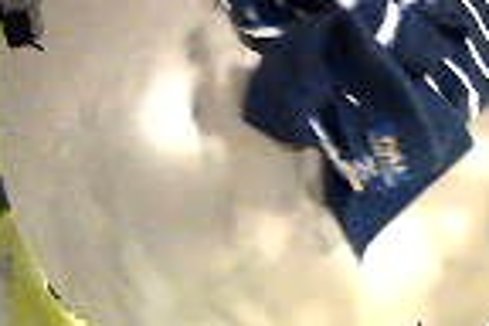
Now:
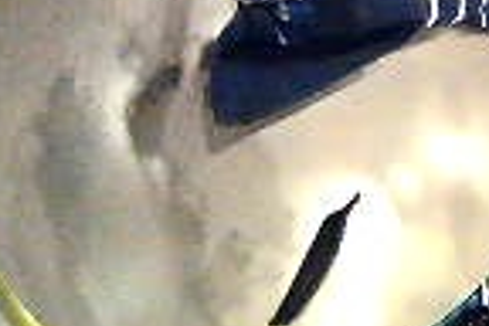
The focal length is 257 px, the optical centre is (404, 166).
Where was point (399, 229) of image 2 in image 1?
[449, 280]
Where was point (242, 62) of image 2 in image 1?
[356, 206]
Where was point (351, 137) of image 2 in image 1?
[421, 227]
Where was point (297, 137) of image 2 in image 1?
[385, 234]
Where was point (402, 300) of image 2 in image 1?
out of view
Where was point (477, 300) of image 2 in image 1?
out of view
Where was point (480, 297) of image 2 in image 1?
out of view
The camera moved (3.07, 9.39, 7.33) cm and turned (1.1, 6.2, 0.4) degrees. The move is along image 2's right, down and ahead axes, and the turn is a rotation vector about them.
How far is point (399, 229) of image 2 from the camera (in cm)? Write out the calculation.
Same point in image 1: (449, 280)
Lens distortion: too large to triangulate
Depth ≈ 24.2 cm
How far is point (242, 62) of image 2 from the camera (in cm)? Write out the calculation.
Same point in image 1: (356, 206)
Lens distortion: too large to triangulate
Depth ≈ 12.2 cm
